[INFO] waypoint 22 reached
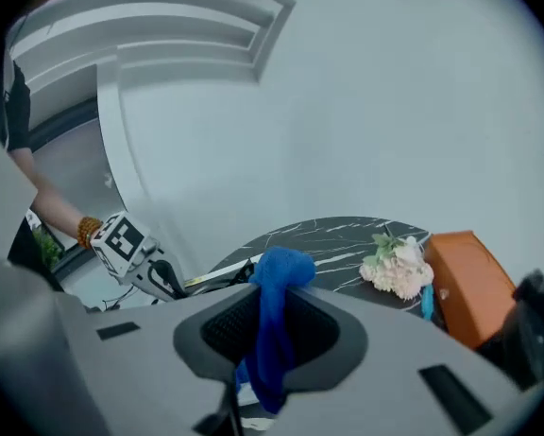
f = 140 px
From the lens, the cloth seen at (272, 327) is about 9.6 cm away.
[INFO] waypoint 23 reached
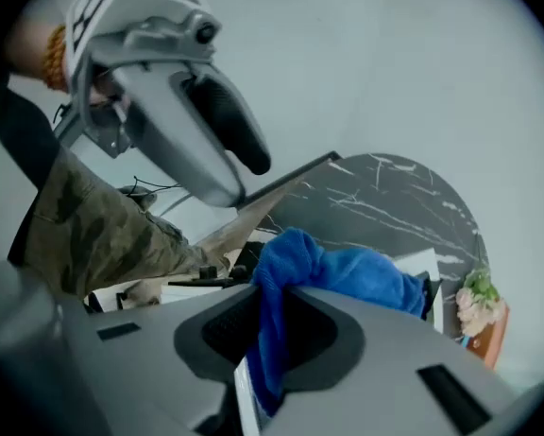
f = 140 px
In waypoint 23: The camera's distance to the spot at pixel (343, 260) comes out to 10.7 cm.
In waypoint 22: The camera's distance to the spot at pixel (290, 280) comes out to 10.3 cm.
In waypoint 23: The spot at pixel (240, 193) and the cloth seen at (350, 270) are 10.1 cm apart.
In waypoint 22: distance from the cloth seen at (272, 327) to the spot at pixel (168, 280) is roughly 27.3 cm
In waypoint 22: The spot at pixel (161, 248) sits 24.4 cm from the camera.
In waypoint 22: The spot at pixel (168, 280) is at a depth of 25.0 cm.
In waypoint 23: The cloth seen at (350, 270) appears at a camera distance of 10.3 cm.
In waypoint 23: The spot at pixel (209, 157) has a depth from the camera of 6.2 cm.
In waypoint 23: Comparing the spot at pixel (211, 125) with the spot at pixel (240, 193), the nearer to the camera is the spot at pixel (240, 193).
